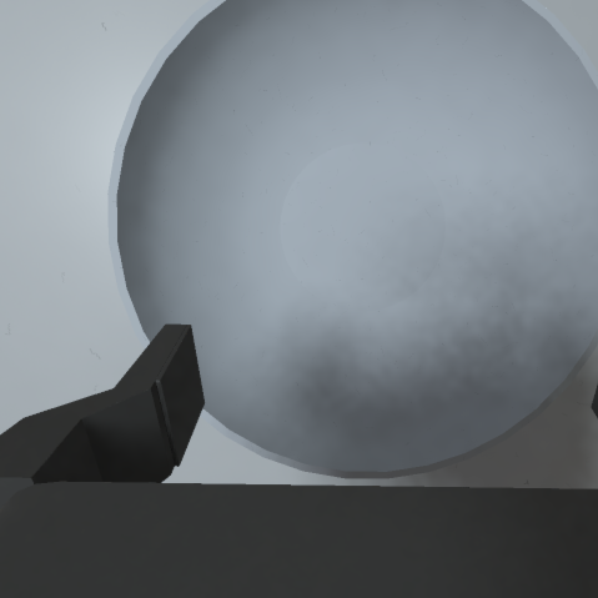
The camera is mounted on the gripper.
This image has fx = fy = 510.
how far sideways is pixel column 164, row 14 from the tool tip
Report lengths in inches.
left 3.7 in

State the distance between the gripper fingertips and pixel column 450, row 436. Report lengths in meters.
0.103 m

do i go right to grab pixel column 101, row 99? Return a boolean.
false

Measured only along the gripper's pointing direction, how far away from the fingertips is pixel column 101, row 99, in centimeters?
13.4 cm

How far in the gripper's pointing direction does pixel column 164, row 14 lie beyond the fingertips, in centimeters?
14.9 cm

